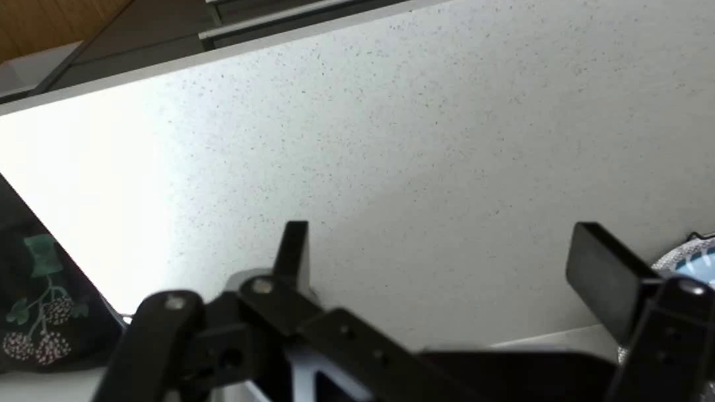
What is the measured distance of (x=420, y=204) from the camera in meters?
0.679

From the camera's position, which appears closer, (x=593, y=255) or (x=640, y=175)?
(x=593, y=255)

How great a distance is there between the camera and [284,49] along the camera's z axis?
0.521 meters

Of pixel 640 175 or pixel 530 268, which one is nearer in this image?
pixel 640 175

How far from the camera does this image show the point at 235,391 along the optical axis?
0.666 m

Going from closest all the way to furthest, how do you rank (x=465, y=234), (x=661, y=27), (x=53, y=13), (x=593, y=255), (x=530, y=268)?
1. (x=593, y=255)
2. (x=661, y=27)
3. (x=465, y=234)
4. (x=530, y=268)
5. (x=53, y=13)

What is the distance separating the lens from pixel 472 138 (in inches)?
24.18

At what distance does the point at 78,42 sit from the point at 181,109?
94.9cm

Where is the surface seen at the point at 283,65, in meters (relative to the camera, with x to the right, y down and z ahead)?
(-0.082, -0.150, 0.532)

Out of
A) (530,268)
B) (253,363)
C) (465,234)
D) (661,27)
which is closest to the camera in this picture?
(253,363)

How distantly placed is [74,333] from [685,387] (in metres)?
1.178

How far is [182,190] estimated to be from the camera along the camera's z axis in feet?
2.069

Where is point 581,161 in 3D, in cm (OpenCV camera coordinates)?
(29.9, -5.3, 65.3)

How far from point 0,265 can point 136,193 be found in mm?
702

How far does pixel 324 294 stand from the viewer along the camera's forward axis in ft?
2.582

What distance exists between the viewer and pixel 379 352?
8.8 centimetres

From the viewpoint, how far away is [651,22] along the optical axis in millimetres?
537

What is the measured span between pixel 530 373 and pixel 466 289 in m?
0.737

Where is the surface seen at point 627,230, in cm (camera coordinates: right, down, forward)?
(40.8, 4.4, 74.4)

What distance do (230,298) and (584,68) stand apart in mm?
564

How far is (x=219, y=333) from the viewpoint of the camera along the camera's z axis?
11.0 centimetres

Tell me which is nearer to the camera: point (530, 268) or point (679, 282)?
point (679, 282)

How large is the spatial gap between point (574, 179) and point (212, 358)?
25.73 inches
